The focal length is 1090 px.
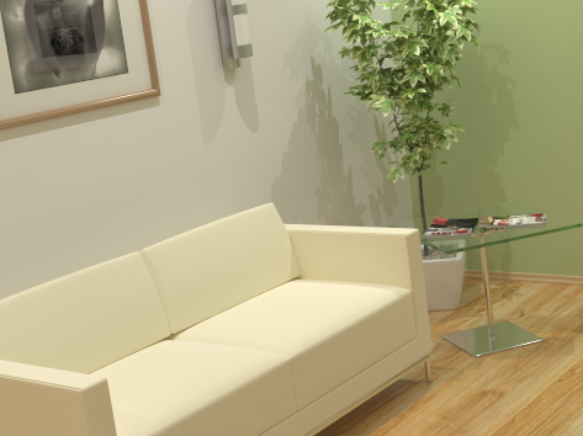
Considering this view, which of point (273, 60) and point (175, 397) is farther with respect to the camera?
point (273, 60)

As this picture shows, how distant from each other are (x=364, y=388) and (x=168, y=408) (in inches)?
44.9

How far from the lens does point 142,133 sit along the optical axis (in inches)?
201

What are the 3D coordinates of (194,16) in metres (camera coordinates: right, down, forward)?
(-0.48, -0.99, 5.35)

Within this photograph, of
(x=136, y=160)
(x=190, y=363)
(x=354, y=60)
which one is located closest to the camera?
(x=190, y=363)

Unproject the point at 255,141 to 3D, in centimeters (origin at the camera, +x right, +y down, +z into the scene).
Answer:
(-19, -41, 574)

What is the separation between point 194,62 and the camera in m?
5.36

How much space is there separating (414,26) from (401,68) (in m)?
0.78

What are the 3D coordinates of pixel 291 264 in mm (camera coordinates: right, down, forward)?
(0, 225, 5343)

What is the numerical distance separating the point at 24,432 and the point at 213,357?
86 centimetres

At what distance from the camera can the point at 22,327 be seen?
4.14 metres

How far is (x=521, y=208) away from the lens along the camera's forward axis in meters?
5.76

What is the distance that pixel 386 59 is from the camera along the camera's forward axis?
6.71 m

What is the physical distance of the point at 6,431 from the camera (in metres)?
3.78

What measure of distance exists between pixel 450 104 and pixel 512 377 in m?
2.10

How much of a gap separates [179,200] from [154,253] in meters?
0.62

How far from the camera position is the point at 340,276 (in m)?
5.26

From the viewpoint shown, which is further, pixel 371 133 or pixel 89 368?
pixel 371 133

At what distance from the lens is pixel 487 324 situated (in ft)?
18.5

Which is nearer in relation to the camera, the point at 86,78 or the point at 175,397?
the point at 175,397

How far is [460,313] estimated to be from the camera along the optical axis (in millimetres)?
6146

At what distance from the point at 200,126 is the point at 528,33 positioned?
81.1 inches

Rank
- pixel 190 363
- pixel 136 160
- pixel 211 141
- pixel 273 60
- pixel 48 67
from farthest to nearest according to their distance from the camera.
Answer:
1. pixel 273 60
2. pixel 211 141
3. pixel 136 160
4. pixel 48 67
5. pixel 190 363
